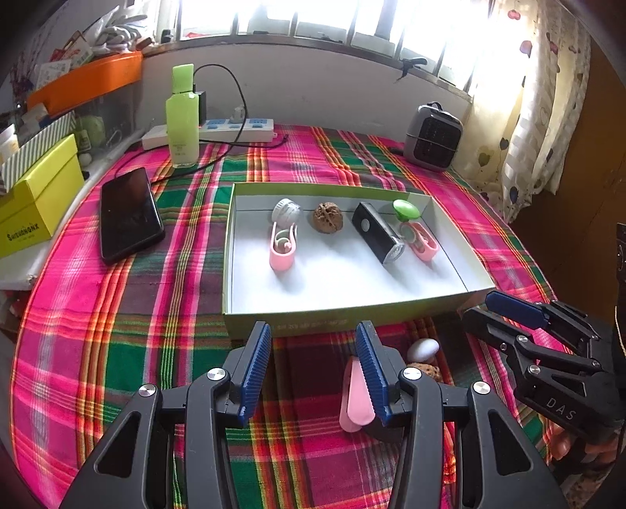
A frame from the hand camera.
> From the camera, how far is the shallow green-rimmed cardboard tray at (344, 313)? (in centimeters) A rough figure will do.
15cm
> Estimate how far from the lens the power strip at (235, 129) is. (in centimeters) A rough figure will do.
35cm
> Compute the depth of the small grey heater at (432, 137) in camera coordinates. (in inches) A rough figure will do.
15in
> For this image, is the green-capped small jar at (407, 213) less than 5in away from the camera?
No
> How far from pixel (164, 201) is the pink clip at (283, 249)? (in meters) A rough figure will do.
0.17m
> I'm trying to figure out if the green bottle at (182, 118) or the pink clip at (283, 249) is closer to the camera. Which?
The pink clip
